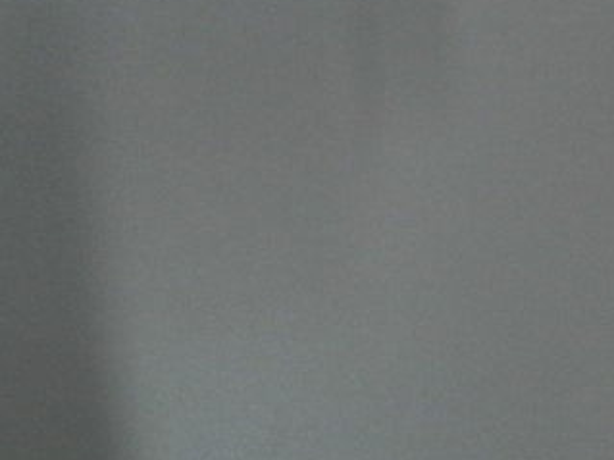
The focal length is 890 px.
Give the depth of the spot at (464, 116) relative to the camera.
A: 617 mm
B: 360 mm
C: 210 mm
D: 122 mm
Answer: B: 360 mm
Range to the spot at (395, 183)?
A: 111 mm
B: 200 mm
C: 359 mm
Answer: C: 359 mm
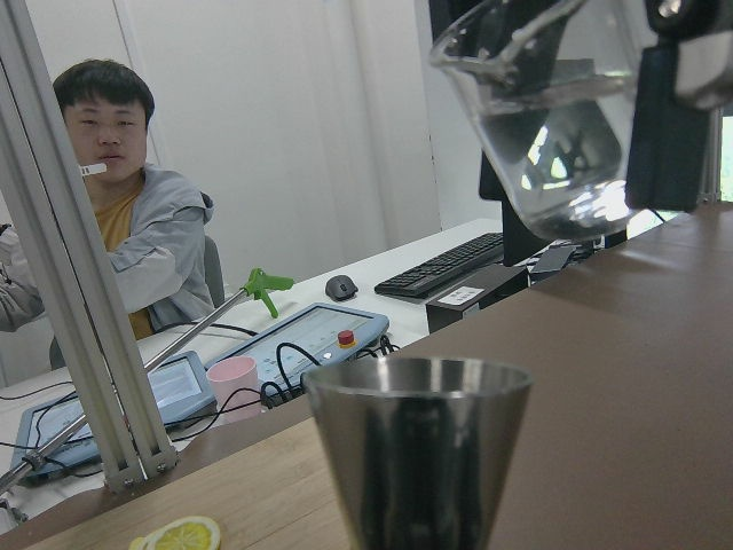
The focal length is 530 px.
Give the depth of the spot at (298, 486) relative to the camera.
A: 481 mm
B: 251 mm
Answer: A: 481 mm
Range to the spot at (448, 440)?
A: 760 mm
B: 160 mm
C: 269 mm
D: 452 mm
Answer: B: 160 mm
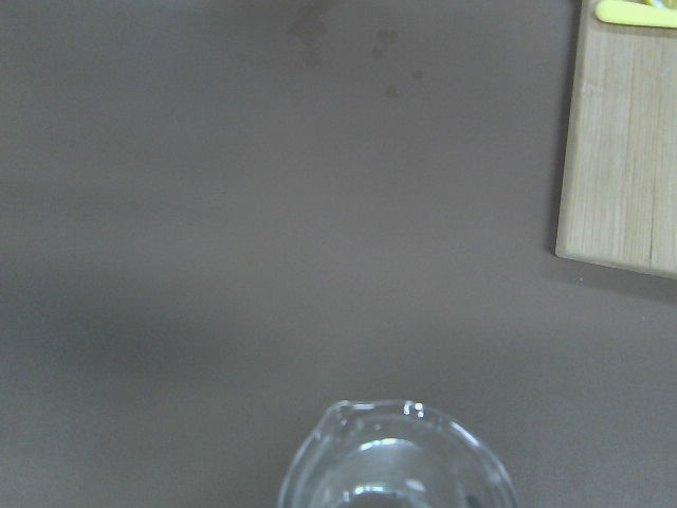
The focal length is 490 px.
Give the depth of the spot at (376, 401) relative to the camera.
A: 225 mm
B: 358 mm
Answer: B: 358 mm
Range to the spot at (402, 383)?
A: 167 mm
B: 361 mm
Answer: B: 361 mm
